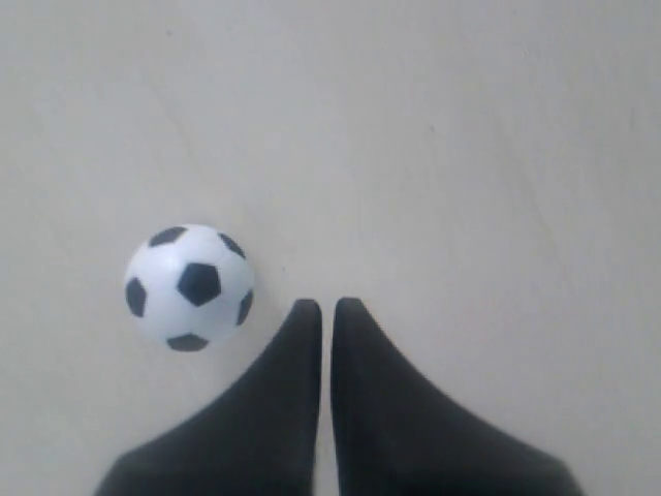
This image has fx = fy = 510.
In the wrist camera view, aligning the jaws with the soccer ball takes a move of 3.6 cm left and 1.3 cm up.
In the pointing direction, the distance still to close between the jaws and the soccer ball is 1.2 cm.
